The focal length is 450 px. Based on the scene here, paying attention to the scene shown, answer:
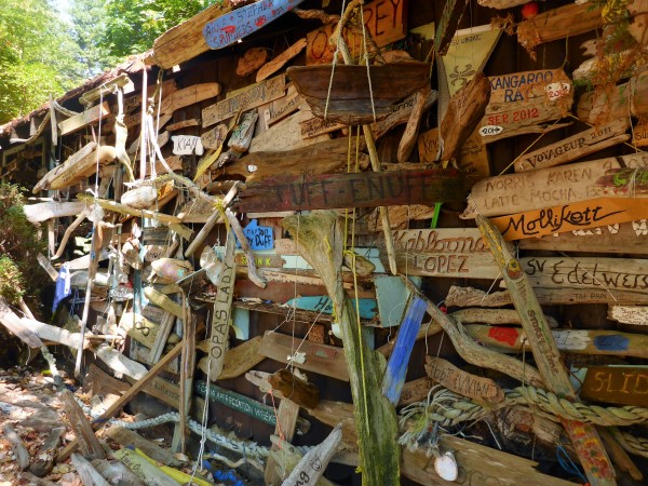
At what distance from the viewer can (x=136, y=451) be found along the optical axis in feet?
15.1

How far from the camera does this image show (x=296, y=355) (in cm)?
388

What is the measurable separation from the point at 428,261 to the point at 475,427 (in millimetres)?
1142

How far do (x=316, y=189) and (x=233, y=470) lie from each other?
10.8 feet

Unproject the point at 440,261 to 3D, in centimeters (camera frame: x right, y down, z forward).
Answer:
(81, 13, 311)

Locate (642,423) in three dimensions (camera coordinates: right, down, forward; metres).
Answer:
(1.71, 0.97, 2.41)

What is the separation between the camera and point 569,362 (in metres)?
2.59

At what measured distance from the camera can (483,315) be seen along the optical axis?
2887 mm

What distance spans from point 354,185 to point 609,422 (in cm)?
183

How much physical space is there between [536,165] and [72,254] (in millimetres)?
8019

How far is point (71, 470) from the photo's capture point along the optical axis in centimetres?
458

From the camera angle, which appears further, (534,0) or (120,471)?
(120,471)

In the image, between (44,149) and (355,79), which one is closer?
(355,79)

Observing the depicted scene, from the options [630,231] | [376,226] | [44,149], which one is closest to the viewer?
[630,231]

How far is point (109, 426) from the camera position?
18.1 feet

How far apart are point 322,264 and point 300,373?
4.74 feet

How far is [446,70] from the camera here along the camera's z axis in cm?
310

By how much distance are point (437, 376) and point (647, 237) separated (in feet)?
4.91

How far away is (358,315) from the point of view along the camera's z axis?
2.83m

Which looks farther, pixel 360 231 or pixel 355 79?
pixel 360 231

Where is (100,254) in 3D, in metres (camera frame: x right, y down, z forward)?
(-3.21, 0.16, 6.45)

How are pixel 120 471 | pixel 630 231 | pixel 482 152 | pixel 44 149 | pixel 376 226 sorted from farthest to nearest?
pixel 44 149 > pixel 120 471 > pixel 376 226 > pixel 482 152 > pixel 630 231

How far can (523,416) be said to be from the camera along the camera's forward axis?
2738 millimetres
